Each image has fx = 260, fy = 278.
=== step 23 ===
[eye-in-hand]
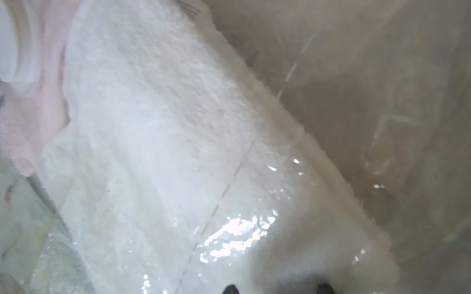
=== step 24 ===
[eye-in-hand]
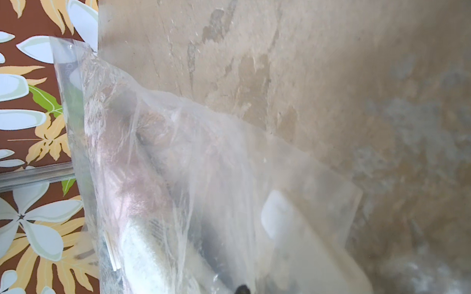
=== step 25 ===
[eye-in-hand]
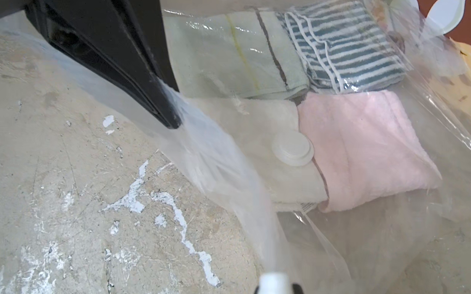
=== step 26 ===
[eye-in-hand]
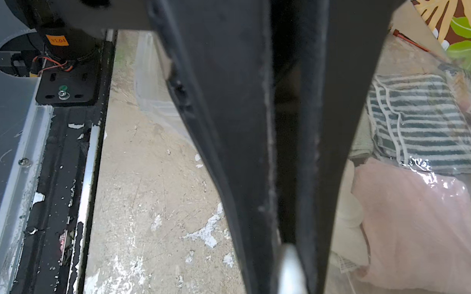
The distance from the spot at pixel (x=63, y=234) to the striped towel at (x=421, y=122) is 20.6 inches.
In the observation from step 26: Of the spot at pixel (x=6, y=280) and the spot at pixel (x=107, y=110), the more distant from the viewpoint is the spot at pixel (x=107, y=110).
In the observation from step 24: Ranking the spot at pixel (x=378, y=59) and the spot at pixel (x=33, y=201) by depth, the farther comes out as the spot at pixel (x=33, y=201).
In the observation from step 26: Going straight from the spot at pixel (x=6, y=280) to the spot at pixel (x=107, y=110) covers 8.5 inches.
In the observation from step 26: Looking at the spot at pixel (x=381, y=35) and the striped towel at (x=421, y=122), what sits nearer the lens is the spot at pixel (x=381, y=35).
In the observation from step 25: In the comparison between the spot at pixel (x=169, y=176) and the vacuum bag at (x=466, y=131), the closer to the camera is the spot at pixel (x=169, y=176).
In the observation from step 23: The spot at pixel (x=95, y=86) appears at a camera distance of 4.7 inches.
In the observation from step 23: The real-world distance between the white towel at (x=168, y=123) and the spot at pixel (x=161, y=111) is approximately 0.2 inches.
